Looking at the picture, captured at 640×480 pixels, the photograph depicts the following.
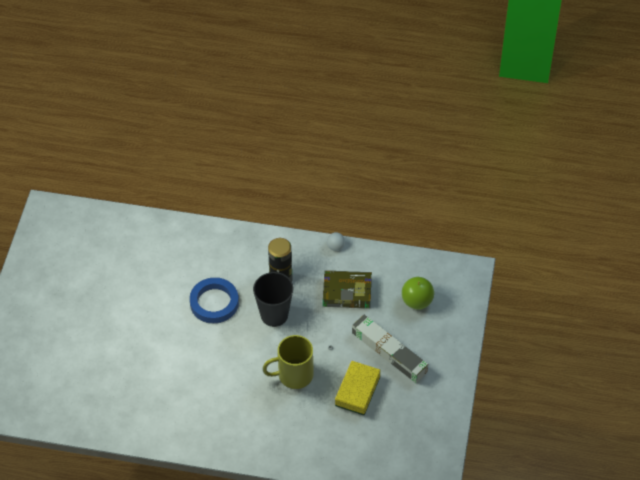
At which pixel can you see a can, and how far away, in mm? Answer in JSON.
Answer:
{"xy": [280, 257], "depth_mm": 3728}

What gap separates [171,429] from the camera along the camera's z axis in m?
3.619

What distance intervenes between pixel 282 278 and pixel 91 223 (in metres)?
0.517

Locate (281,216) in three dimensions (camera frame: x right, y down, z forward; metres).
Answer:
(-0.112, -0.068, 4.857)

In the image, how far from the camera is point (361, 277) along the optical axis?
150.14 inches

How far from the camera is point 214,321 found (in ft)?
12.371

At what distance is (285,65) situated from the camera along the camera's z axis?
5.199 m

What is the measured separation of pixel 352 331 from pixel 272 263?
23.6cm

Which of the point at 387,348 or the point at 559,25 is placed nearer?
the point at 387,348

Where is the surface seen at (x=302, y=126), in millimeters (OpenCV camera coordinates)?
(-53, -343, 5055)

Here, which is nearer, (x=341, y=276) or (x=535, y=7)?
(x=341, y=276)

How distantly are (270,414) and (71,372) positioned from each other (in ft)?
1.494

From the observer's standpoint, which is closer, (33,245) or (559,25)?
(33,245)

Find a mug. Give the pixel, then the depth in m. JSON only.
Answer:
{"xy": [293, 362], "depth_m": 3.712}

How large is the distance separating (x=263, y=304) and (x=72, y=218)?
566mm

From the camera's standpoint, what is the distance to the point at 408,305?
3.771 meters

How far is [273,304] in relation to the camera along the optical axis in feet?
12.070

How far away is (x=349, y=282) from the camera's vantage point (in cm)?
380.6

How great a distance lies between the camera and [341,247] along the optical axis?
3.873m
